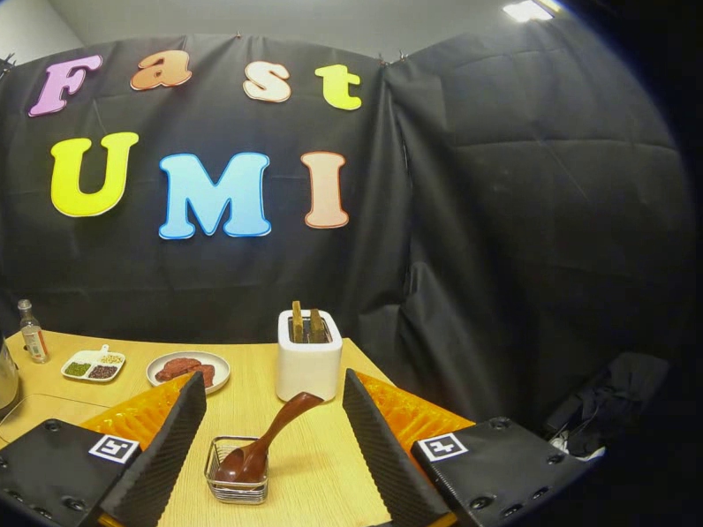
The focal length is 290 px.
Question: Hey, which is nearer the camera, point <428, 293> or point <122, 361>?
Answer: Point <122, 361>

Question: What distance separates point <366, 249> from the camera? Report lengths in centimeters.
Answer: About 106.8 centimeters

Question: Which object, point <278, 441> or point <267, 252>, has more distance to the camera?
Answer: Point <267, 252>

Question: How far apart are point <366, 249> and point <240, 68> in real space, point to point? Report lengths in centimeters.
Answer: About 94.8 centimeters

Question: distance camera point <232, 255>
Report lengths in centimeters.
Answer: About 85.4 centimeters

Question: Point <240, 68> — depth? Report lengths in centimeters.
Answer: About 79.1 centimeters

